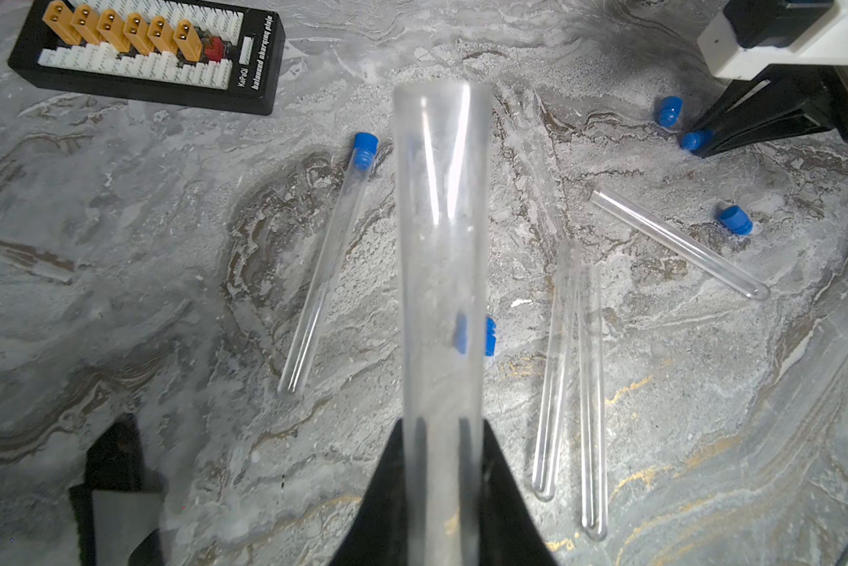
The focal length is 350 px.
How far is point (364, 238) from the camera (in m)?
0.23
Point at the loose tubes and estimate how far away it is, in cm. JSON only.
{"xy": [678, 243], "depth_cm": 27.6}
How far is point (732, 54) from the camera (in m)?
0.20
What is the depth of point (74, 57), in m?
0.22
